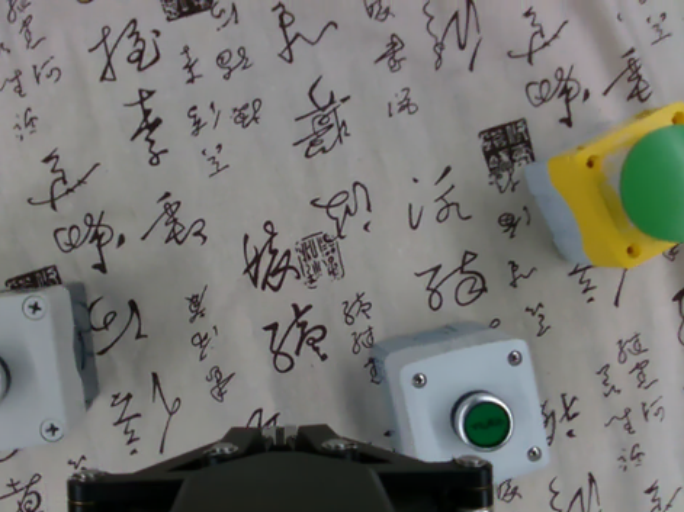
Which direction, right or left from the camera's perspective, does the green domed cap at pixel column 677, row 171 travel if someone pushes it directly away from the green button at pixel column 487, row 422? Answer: Right
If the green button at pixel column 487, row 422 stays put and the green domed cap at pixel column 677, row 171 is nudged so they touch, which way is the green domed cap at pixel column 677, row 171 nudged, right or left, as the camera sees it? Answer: Left
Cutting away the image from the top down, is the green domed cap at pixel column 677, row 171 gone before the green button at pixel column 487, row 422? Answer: Yes
